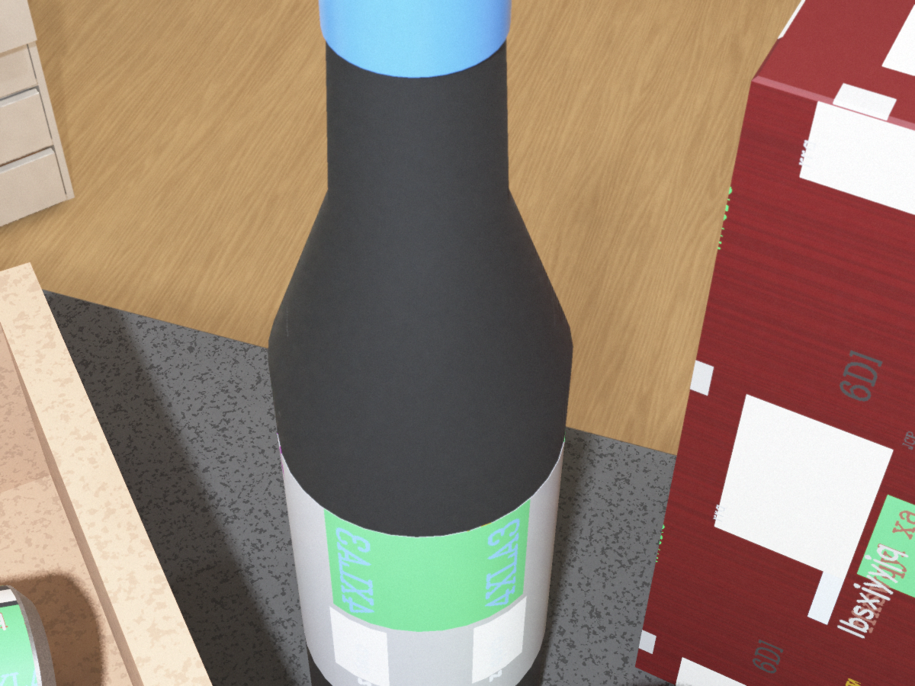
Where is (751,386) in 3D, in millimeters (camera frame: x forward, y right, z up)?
(292, 60, -9)

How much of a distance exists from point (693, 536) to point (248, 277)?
1503mm

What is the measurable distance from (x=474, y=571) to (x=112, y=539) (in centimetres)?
8.9

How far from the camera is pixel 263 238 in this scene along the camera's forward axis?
1.846 meters

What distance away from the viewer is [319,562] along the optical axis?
0.985 ft

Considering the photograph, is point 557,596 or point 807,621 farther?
point 557,596

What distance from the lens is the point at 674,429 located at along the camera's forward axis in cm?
163.9

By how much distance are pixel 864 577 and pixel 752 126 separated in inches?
4.66

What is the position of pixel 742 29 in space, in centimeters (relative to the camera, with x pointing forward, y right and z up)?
(216.4, 43.1, 47.5)

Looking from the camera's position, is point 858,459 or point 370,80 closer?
point 370,80

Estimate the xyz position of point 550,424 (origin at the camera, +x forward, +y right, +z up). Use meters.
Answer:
(0.274, 0.018, -0.016)

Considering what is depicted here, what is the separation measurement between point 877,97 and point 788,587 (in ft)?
0.443

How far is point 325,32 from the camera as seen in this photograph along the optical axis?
0.220 meters

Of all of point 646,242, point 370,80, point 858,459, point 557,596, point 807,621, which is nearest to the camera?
point 370,80

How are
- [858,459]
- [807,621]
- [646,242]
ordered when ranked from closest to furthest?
[858,459], [807,621], [646,242]

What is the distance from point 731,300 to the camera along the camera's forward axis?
0.279 meters

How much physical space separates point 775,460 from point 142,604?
5.55 inches

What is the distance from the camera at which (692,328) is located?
5.729 ft

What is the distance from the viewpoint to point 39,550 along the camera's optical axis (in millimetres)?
409

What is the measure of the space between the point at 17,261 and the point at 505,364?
65.35 inches

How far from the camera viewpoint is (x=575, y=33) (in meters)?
2.154

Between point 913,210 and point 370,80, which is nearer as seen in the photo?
point 370,80

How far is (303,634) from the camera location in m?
0.394
